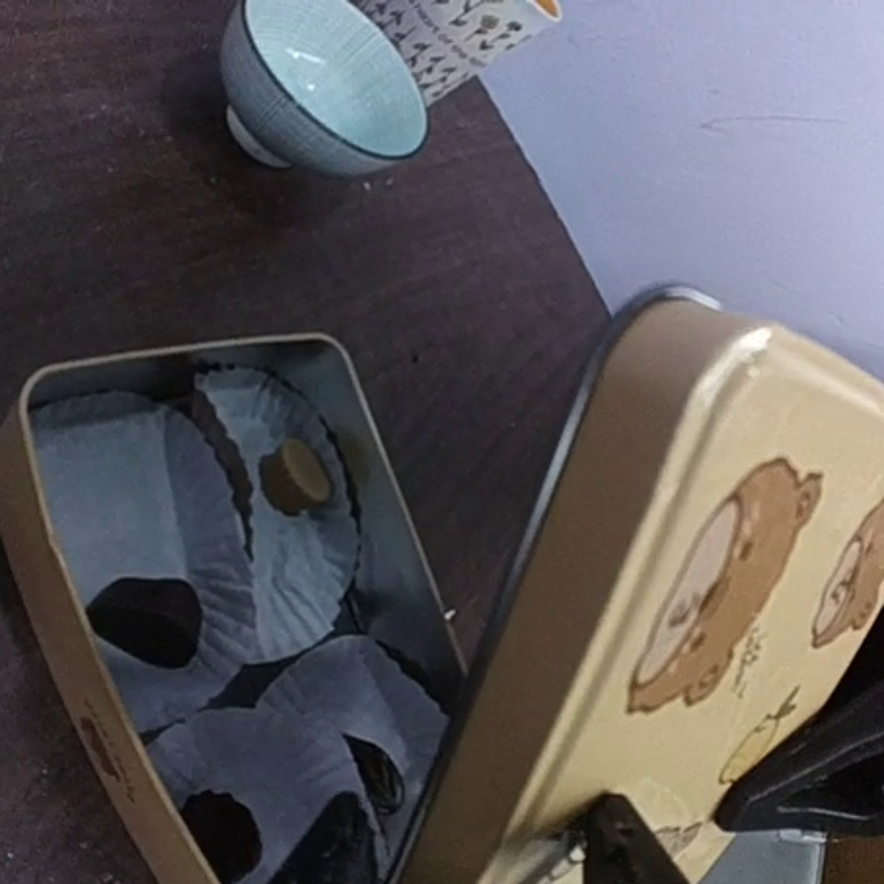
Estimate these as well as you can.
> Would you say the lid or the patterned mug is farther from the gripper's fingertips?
The patterned mug
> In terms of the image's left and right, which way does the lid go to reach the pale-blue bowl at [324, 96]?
Left
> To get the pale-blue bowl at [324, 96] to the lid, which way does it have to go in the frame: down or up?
Down
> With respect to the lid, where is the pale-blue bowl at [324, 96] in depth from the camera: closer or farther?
Farther
